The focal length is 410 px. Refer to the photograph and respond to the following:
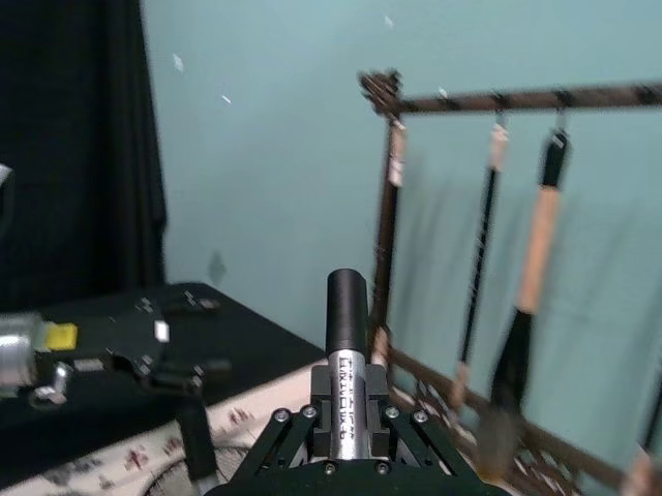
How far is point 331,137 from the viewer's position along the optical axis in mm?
576

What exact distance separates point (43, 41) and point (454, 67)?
0.808 m

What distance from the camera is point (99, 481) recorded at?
366 millimetres

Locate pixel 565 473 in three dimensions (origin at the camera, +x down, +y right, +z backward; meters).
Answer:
(0.162, 0.170, -0.289)

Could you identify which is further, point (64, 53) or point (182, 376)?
point (64, 53)

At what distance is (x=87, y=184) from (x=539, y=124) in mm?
898

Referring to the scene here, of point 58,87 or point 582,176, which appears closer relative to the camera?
point 582,176

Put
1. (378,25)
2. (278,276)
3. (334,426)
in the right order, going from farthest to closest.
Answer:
1. (278,276)
2. (378,25)
3. (334,426)

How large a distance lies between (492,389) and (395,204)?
16.9 cm

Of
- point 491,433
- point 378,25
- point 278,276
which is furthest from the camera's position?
point 278,276

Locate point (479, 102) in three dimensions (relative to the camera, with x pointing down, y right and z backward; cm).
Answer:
(-10.7, 11.1, -29.8)

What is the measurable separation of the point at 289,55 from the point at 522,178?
0.395 m

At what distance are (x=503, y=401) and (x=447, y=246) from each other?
0.211m

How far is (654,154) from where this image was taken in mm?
327

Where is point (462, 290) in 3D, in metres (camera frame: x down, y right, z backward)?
(0.048, 0.153, -0.461)

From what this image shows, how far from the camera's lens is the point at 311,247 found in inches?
25.10

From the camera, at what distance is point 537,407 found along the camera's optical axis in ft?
1.365

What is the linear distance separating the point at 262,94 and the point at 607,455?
0.649 meters

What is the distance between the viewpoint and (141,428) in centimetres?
43.3

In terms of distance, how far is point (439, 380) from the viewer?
1.197 ft

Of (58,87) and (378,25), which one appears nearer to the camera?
(378,25)

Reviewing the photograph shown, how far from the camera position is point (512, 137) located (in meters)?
0.405

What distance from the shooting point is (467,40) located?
0.421 meters
